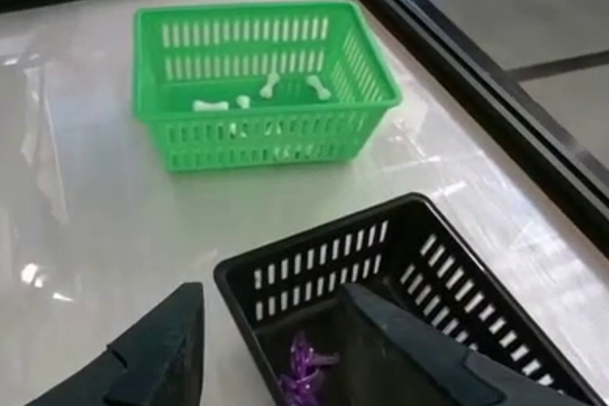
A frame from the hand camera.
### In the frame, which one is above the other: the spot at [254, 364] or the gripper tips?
the gripper tips

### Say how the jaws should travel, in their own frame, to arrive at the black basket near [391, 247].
right 6.9 centimeters; down 4.7 centimeters; forward 14.3 centimeters

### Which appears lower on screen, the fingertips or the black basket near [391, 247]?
the fingertips

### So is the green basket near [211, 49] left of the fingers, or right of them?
left

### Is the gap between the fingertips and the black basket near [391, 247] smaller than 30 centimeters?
yes

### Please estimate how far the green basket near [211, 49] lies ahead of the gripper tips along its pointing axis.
about 28.1 centimeters

